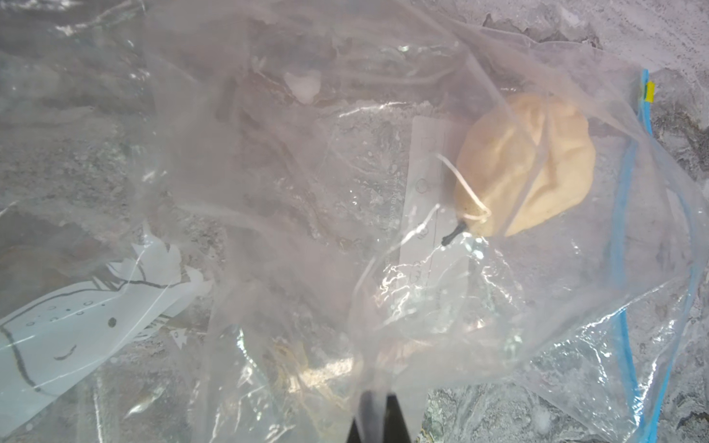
### For this image, determine the depth of the pale pear at [525, 162].
approx. 190 mm

### What distance separates point [130, 341] from the camera?
approx. 187 mm

### What's the camera depth reading for point [158, 74]?
approx. 180 mm

### Find the distance between point [146, 1] and the camera.
approx. 176 mm

### What is the distance between the camera and point [542, 178]?
approx. 191 mm

### Which is farther out, point [303, 209] or point [531, 315]?
point [531, 315]

### What distance separates point [148, 380] from the camera?
approx. 191 mm

